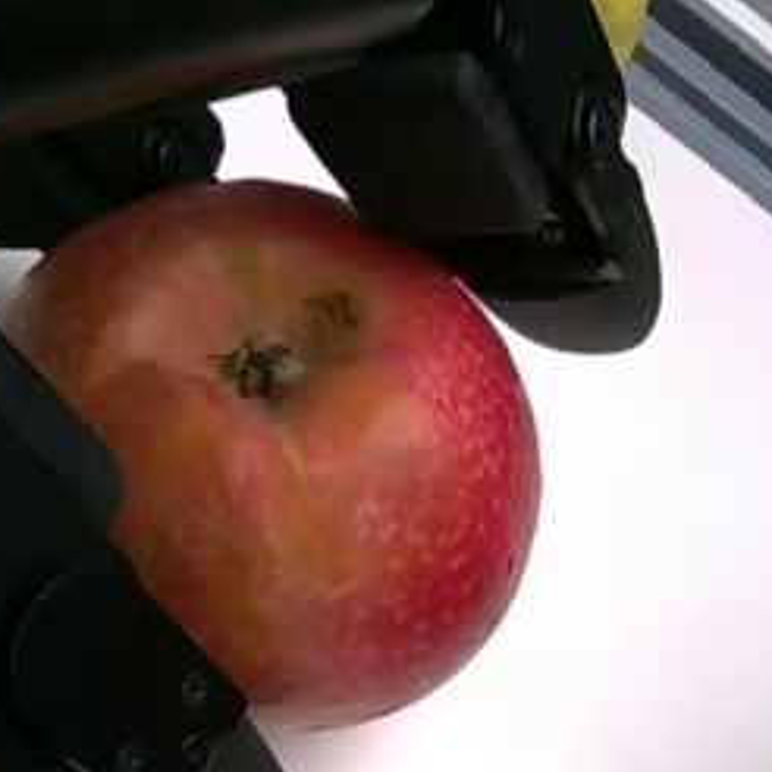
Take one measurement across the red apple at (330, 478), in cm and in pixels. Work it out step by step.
True size ≈ 6.2 cm
Endpoints: (183, 193), (436, 684)
Size in the image = √((436 − 183)² + (684 − 193)²) = 552 px
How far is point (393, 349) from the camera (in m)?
0.14
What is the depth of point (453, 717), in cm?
19.5
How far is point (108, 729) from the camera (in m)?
0.10
